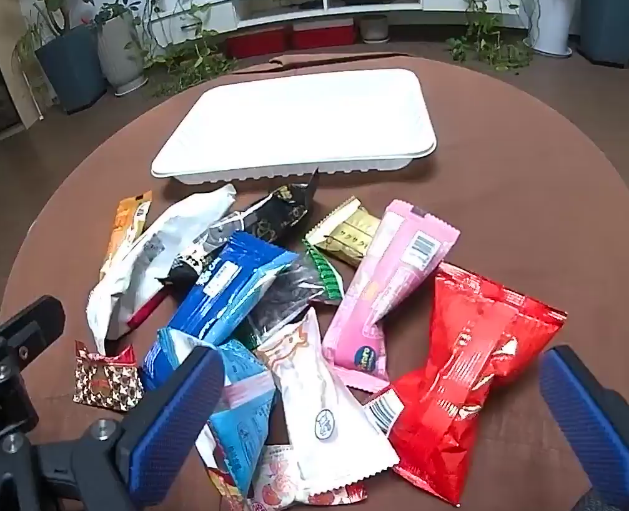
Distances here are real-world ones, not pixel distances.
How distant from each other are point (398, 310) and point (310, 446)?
100 millimetres

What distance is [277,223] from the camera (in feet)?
0.87

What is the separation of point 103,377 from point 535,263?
0.30 m

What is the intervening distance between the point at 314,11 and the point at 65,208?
185.6 centimetres

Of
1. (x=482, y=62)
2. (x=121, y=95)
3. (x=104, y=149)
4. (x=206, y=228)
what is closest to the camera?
(x=206, y=228)

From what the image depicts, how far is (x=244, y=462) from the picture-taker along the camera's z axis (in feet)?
0.48

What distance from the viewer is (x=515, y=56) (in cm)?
151.2

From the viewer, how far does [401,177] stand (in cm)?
30.9

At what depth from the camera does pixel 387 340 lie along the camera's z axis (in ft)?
0.70

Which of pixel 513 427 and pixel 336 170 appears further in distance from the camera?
pixel 336 170

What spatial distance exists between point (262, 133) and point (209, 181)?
0.10m

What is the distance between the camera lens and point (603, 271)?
209mm

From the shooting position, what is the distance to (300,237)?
27.9 cm

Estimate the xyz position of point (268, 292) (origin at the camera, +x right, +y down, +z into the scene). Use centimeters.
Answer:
(-2.8, 2.2, 23.2)

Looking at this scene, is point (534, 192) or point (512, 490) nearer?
point (512, 490)

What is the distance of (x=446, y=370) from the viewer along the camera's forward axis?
0.16m

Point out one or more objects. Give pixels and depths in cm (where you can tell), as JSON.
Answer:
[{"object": "red bag", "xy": [472, 369], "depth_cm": 15.3}, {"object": "white tray", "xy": [217, 156]}, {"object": "blue packet", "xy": [229, 294], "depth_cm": 20.8}, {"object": "pink packet", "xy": [390, 294], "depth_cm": 19.3}]

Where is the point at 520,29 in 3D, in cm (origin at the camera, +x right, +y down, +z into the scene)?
(111.0, -128.8, 165.2)
